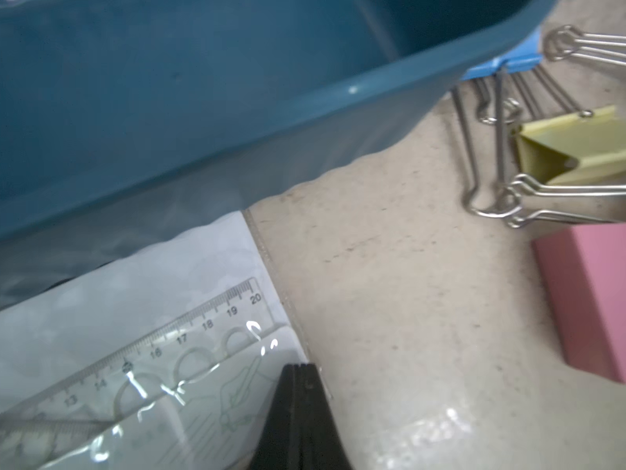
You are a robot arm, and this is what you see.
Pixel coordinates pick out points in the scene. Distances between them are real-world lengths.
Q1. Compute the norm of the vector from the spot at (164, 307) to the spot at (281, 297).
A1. roughly 4.0 cm

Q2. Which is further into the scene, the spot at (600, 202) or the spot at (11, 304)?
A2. the spot at (600, 202)

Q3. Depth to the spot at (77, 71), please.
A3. roughly 10.3 cm

